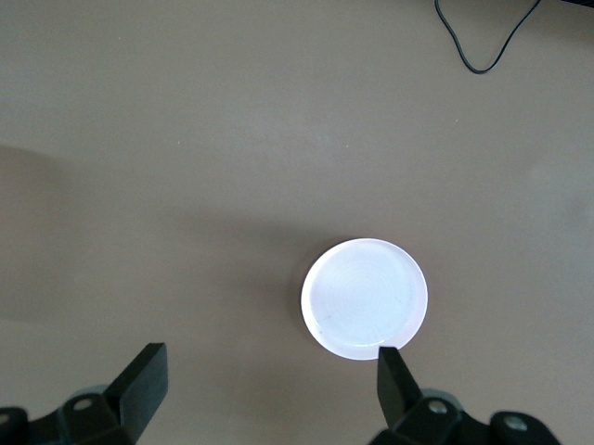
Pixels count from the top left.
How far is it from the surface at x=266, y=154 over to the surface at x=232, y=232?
about 12 cm

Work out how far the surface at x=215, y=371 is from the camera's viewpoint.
about 56 cm

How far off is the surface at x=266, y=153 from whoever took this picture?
about 51 cm

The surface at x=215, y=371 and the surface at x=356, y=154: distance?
about 39 cm

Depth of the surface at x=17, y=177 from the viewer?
about 52 cm

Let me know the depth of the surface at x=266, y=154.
about 51 cm

